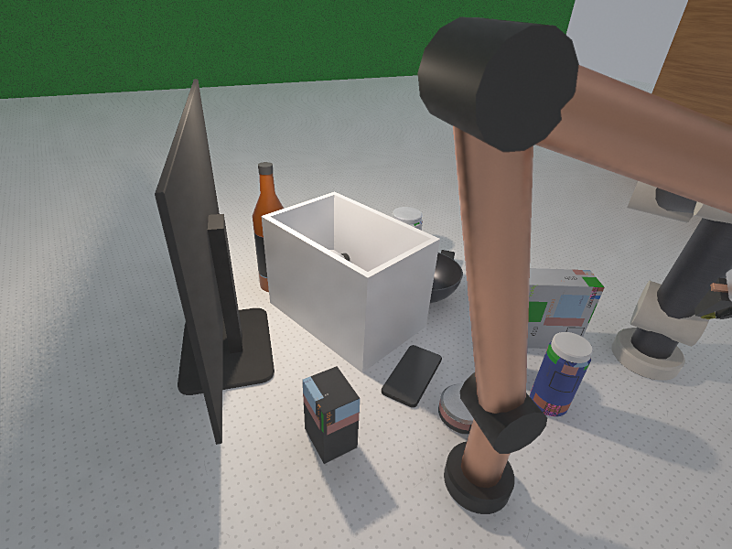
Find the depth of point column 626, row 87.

287 mm

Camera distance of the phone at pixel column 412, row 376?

793 mm

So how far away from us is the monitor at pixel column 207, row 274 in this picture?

612 mm

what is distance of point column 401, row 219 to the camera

1075 mm

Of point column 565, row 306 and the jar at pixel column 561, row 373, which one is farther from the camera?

point column 565, row 306

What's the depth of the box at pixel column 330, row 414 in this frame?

589 mm

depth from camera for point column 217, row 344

638 mm

